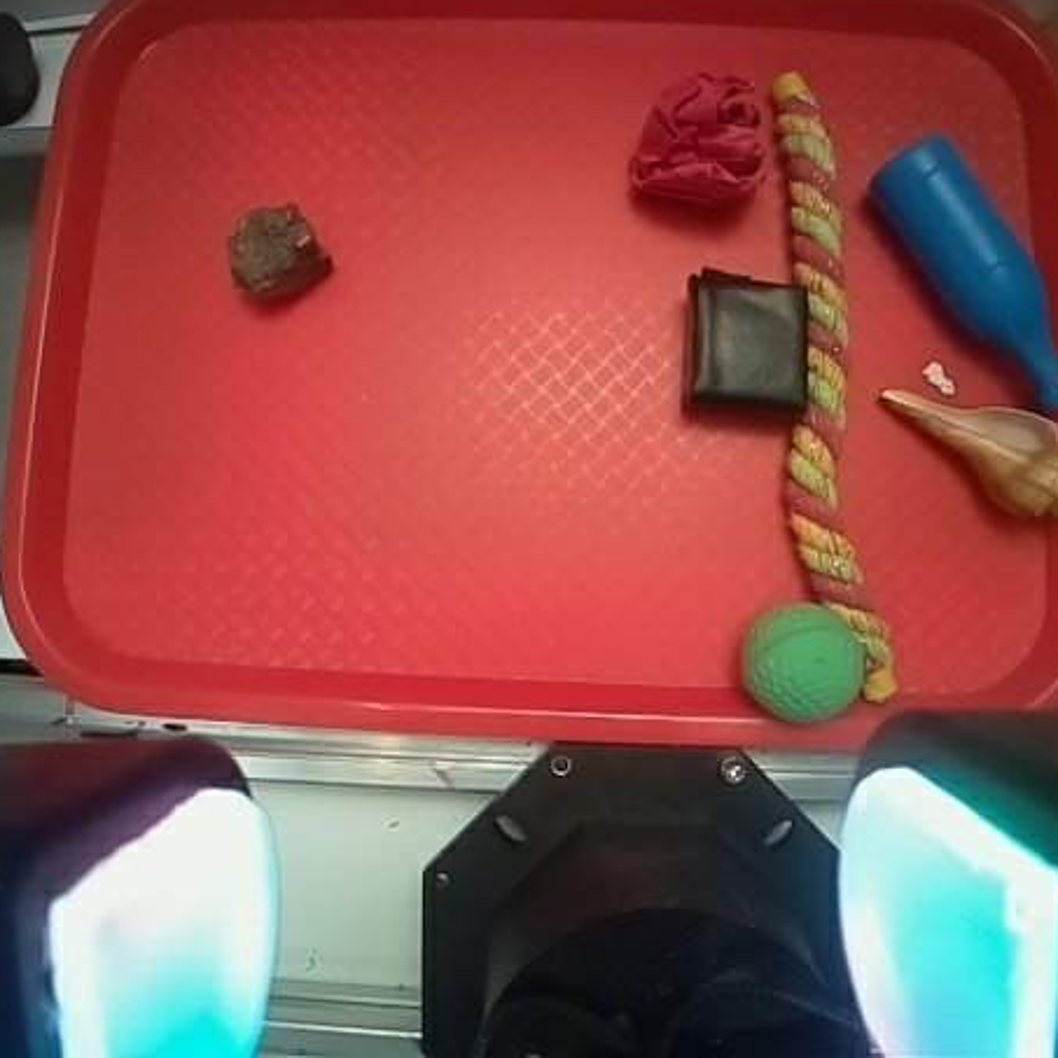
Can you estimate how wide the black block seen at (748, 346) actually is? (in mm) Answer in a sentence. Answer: To grasp the black block seen at (748, 346), the gripper must open about 42 mm.
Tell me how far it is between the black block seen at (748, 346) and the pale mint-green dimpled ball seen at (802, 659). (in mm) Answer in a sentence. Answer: The direct distance between the black block seen at (748, 346) and the pale mint-green dimpled ball seen at (802, 659) works out to 112 mm.
